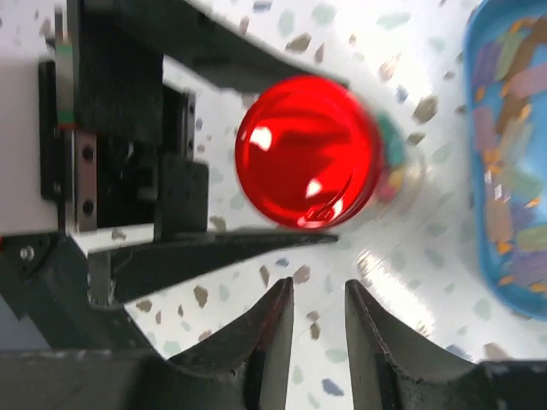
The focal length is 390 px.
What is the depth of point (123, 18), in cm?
13.2
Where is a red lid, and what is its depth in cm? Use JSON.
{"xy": [308, 144], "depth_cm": 15.8}
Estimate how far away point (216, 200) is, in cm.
33.3
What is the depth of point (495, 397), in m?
0.03
